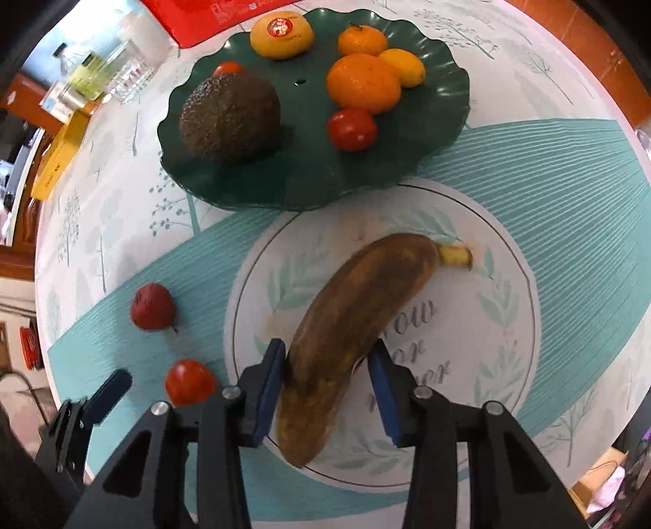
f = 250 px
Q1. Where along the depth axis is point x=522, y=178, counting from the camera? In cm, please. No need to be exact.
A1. about 13 cm

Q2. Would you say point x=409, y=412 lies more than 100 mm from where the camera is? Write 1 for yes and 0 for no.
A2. 0

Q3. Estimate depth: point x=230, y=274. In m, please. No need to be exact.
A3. about 0.15 m

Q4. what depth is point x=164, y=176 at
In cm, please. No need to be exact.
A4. about 17 cm

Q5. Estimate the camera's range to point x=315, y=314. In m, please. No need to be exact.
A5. about 0.11 m

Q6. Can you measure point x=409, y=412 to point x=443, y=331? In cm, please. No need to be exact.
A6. about 7 cm

